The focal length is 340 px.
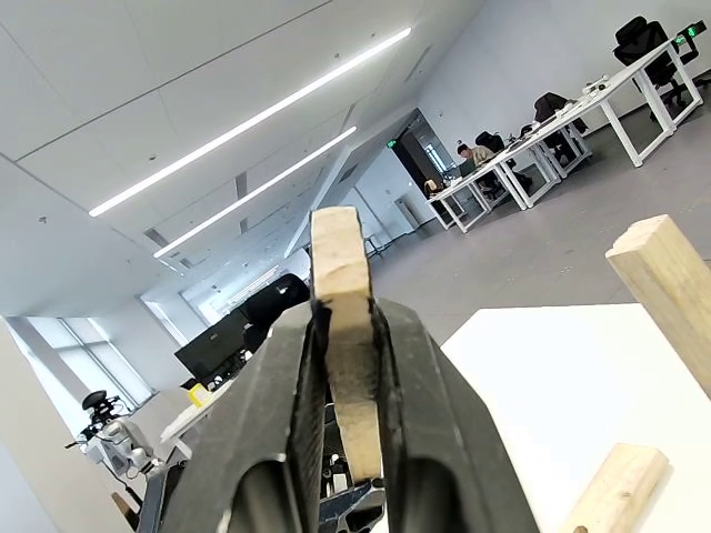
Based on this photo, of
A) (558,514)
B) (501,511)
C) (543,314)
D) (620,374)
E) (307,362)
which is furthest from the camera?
(543,314)

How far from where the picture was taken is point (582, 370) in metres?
0.447

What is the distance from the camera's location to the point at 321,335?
0.078 metres

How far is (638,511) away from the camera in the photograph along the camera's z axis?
10.85 inches

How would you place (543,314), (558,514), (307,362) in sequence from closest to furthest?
(307,362) → (558,514) → (543,314)

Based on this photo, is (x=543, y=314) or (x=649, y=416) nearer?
(x=649, y=416)

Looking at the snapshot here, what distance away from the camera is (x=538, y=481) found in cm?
35.9

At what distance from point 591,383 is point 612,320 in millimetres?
126

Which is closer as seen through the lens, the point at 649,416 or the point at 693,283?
the point at 693,283

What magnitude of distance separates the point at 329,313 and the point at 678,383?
447 mm

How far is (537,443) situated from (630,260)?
303mm

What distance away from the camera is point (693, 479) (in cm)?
27.0

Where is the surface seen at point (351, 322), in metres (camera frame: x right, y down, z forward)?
(0.000, 0.008, 0.077)

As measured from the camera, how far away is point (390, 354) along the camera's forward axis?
0.231 feet

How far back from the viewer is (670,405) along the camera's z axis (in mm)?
333

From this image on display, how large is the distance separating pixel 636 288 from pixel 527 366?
1.239 feet

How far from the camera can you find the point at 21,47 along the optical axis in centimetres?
168.3

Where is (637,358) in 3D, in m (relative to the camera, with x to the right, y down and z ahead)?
(0.345, 0.084, 0.408)

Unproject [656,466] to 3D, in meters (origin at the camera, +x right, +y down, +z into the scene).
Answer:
(0.262, 0.153, 0.287)

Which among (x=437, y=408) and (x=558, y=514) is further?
(x=558, y=514)

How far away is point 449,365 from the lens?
68 millimetres

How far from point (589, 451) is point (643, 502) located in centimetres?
7.2
